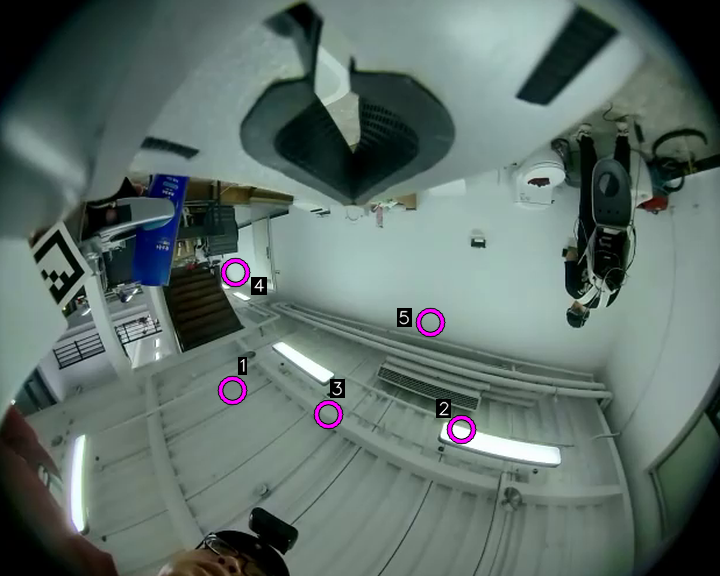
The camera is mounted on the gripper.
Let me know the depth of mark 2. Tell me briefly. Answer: The camera is separated from mark 2 by 1.16 m.
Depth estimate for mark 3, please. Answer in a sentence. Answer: The distance from the camera to mark 3 comes out to 1.53 m.
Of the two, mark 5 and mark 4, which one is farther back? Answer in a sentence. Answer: Comparing mark 4 and mark 5, the more distant object is mark 4.
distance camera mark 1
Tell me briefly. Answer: The photo places mark 1 at a depth of 1.92 m.
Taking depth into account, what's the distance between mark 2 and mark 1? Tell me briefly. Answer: The 3D distance between mark 2 and mark 1 comes to 2.81 m.
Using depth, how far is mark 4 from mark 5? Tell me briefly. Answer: From mark 4 to mark 5 it is 7.32 m.
